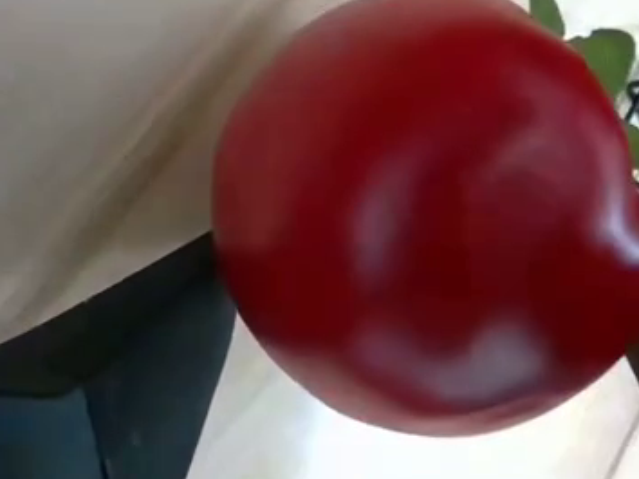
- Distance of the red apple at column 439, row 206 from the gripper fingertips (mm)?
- 43 millimeters
